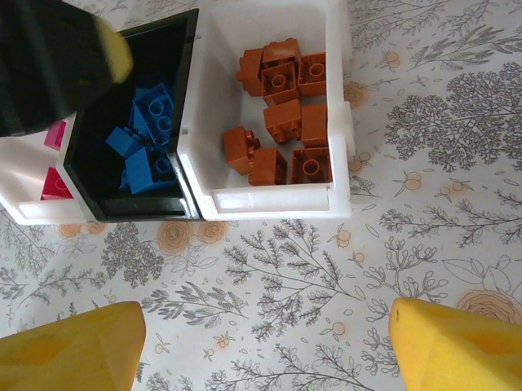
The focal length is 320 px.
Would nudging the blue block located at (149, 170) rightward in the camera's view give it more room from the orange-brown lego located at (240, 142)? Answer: no
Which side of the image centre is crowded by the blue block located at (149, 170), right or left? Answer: left
